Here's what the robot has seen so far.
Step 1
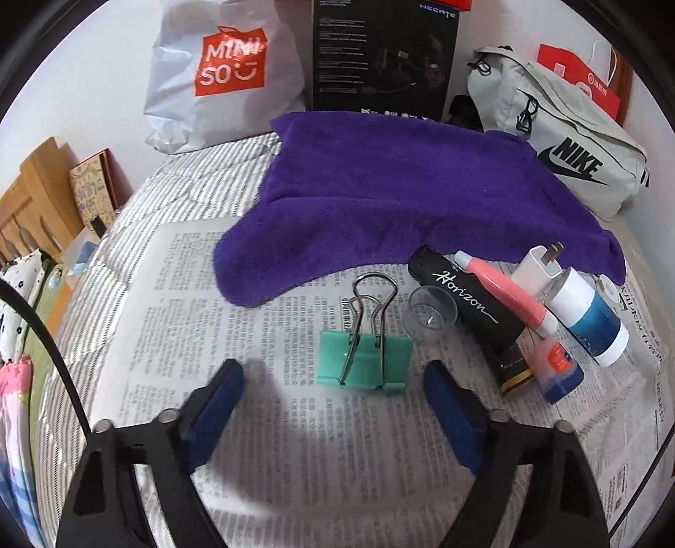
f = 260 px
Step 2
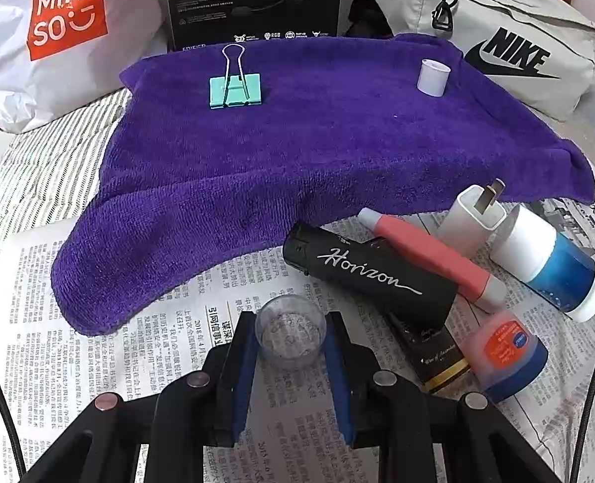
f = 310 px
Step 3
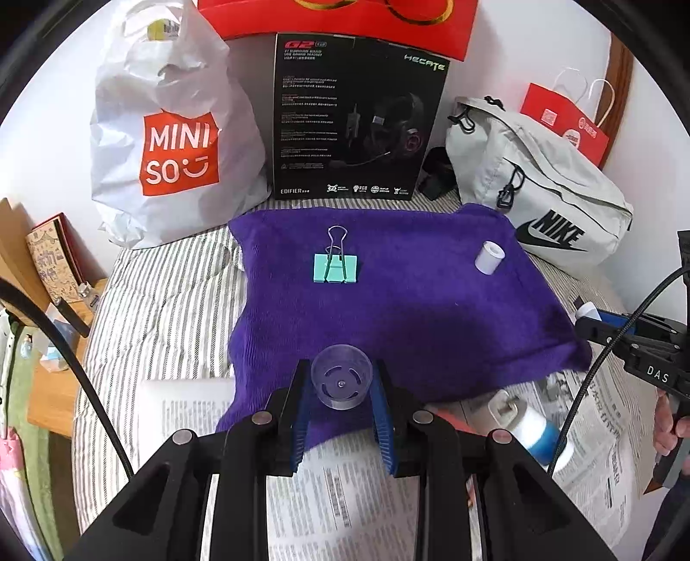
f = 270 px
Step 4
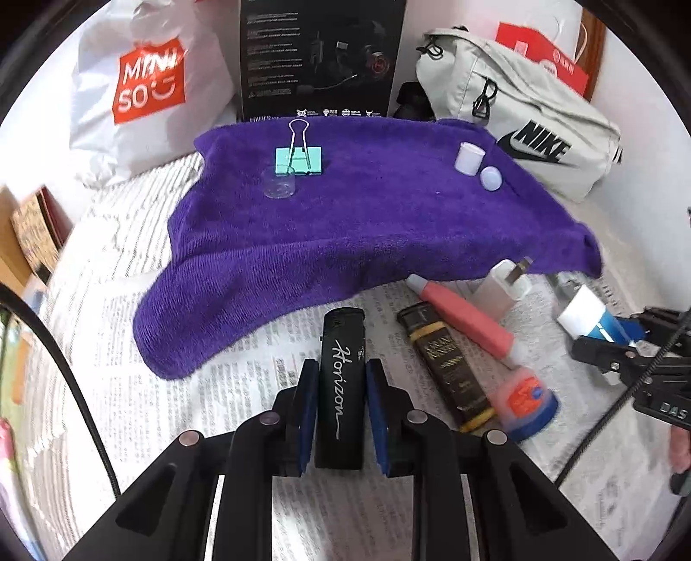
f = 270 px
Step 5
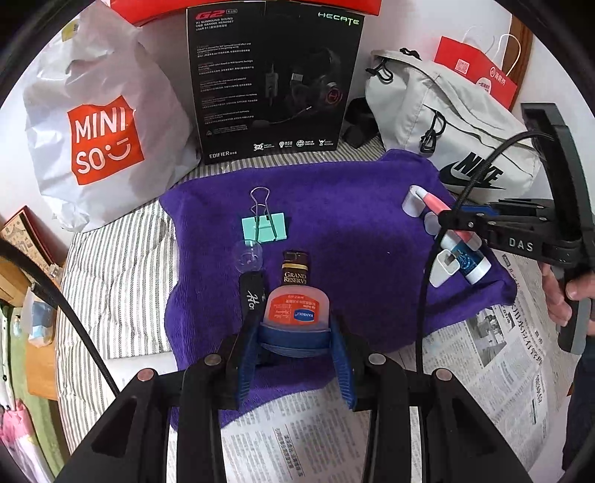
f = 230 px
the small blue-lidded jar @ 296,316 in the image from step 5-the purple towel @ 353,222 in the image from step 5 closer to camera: The small blue-lidded jar
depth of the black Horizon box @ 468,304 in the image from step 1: 123 mm
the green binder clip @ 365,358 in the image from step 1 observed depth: 110 mm
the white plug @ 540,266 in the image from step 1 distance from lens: 128 mm
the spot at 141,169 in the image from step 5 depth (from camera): 194 mm
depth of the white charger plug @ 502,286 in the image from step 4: 133 mm
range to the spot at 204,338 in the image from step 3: 213 mm
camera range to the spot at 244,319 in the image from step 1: 136 mm
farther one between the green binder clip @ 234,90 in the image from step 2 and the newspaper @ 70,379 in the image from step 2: The green binder clip
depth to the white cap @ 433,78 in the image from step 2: 245 mm
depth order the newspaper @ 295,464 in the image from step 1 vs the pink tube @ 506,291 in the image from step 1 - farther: The pink tube
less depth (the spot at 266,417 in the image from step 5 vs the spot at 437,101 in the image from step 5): The spot at 266,417 in the image from step 5
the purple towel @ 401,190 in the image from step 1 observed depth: 207 mm
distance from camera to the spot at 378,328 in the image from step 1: 136 mm
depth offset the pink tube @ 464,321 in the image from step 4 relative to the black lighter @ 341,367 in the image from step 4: 23 mm
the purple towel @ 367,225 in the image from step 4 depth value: 184 mm
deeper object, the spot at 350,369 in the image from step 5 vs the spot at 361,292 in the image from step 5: The spot at 361,292 in the image from step 5
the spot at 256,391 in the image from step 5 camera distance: 132 mm
